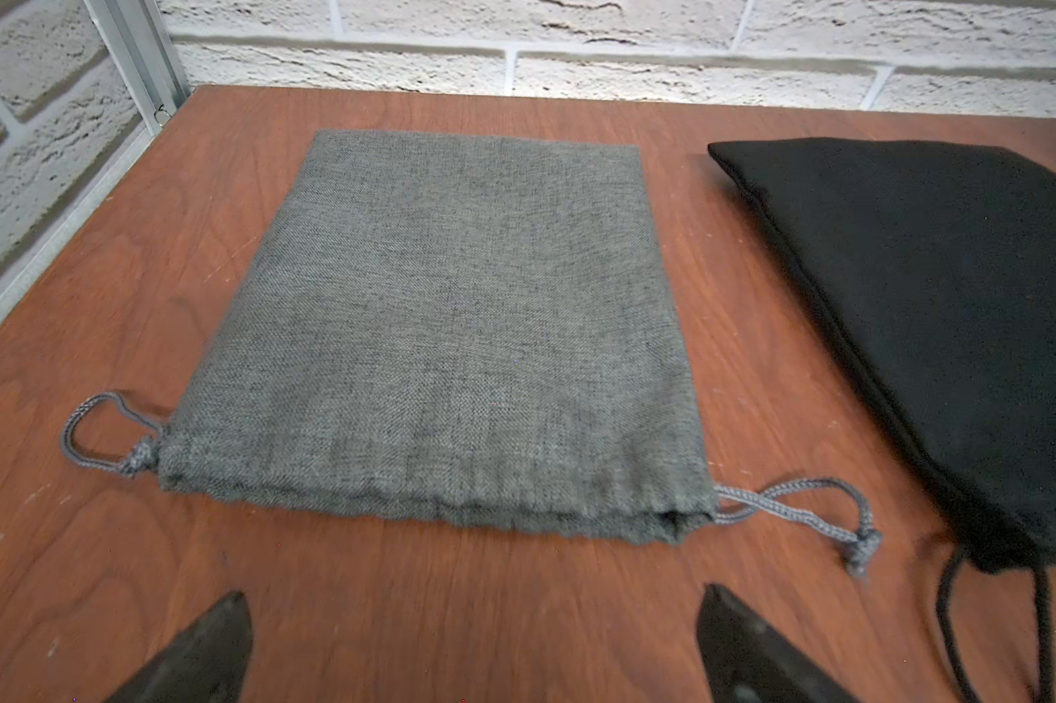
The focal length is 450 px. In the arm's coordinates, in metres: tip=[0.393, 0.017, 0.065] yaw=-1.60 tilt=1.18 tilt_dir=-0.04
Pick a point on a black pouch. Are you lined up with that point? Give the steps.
Black pouch: pixel (961, 265)
Going straight down, the gripper lands at: (476, 648)
Offset right in the image ≈ 0.228 m
Offset up in the image ≈ 0.142 m
Image right, in the arm's axes = (cos(yaw), sin(yaw)) = (cos(-1.60), sin(-1.60)) = (-0.029, -1.000)
Image up, in the arm's axes = (-sin(yaw), cos(yaw)) = (1.000, -0.029)
Move = offset right × image right + offset up × image up = 0.228 × (-0.029, -1.000) + 0.142 × (1.000, -0.029) = (0.135, -0.232) m
New position = tip + move = (0.393, 0.017) + (0.135, -0.232) = (0.528, -0.215) m
Distance to move = √(0.135² + (-0.232)²) = 0.268 m
Lined up (within 0.02 m)? 0.268 ≥ 0.02, so no
